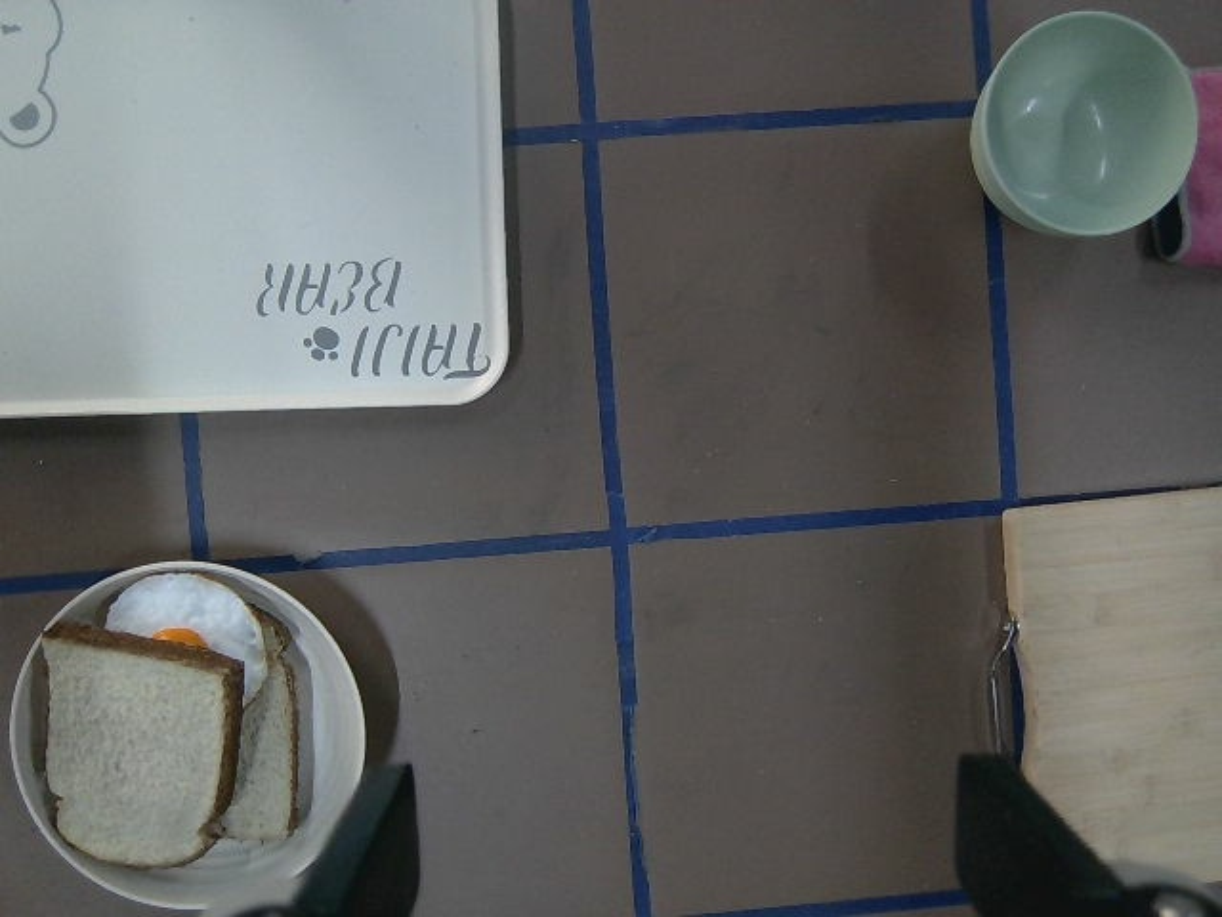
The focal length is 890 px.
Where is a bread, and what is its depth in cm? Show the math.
Pixel: (142, 711)
Edges: (48, 745), (237, 745)
Apparent size = 237 - 48 = 189 px
Actual size: about 11.0 cm
Depth = focal length * actual size / apparent size = 890 * 11.0 / 189 = 51.8 cm
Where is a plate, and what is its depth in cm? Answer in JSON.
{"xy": [333, 715], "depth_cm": 52.2}
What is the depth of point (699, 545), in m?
0.534
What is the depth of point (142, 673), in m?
0.478
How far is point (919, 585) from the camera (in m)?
0.540
